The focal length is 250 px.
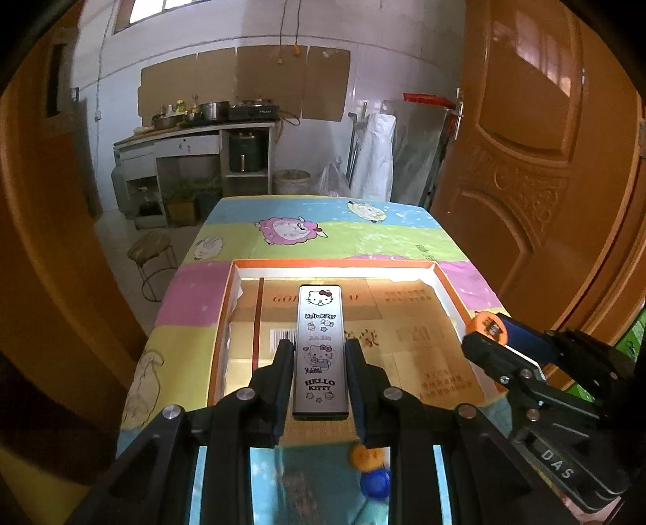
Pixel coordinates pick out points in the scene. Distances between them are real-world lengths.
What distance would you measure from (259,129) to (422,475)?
1739mm

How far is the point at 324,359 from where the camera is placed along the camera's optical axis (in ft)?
0.369

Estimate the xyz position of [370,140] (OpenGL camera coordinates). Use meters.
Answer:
(0.284, 0.799, -1.212)

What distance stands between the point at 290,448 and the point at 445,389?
0.568 feet

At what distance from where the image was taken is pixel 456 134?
31.51 inches

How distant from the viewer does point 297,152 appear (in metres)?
1.801

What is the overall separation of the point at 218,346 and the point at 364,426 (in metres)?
0.198

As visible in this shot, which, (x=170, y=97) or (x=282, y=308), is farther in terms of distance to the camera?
(x=170, y=97)

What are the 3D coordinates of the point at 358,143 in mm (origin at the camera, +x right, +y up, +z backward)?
(248, 904, -1429)

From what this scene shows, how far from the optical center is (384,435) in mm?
65

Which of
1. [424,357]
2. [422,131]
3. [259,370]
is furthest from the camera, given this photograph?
[422,131]

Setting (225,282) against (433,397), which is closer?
(433,397)

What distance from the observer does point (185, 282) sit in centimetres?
31.6

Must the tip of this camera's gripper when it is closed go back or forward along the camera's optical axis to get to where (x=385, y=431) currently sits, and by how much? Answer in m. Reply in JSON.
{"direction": "back", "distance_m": 0.066}

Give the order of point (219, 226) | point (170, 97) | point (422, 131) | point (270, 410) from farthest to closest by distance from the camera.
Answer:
point (170, 97) → point (422, 131) → point (219, 226) → point (270, 410)

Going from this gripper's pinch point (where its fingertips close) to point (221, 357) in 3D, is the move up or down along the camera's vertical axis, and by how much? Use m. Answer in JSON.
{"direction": "down", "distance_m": 0.041}

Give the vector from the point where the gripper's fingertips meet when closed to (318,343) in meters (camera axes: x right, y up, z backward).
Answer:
(-0.001, 0.005, 0.012)

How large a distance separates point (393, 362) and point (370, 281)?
136 mm

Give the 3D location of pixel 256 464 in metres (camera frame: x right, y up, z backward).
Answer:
(-0.054, -0.154, -0.163)

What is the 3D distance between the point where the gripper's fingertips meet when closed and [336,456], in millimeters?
125

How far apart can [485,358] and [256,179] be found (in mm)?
1718

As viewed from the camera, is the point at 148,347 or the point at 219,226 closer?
the point at 148,347

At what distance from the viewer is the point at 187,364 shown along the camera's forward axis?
225mm

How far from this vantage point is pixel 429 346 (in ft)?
0.887

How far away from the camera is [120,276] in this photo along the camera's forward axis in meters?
1.182

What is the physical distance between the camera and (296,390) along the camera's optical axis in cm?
10.2

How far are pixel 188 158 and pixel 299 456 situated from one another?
1.987 metres
